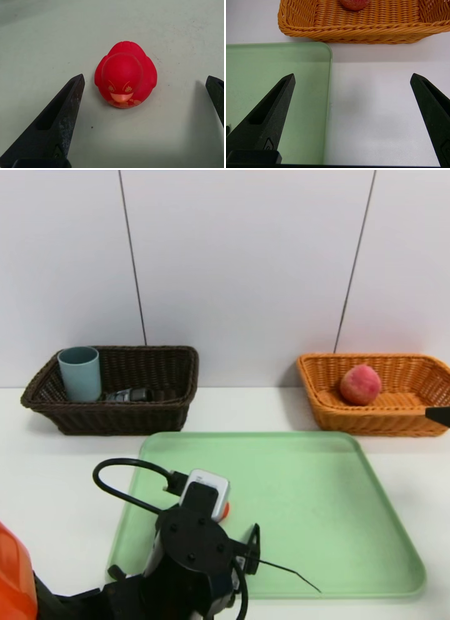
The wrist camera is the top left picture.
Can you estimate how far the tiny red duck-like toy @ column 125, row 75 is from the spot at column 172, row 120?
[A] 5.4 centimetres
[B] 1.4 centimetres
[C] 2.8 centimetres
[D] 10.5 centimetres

A

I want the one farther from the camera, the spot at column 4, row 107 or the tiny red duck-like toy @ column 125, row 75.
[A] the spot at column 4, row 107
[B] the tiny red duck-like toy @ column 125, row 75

A

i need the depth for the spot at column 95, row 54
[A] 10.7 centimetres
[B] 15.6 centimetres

B

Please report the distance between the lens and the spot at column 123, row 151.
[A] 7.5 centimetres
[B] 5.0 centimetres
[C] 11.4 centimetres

C

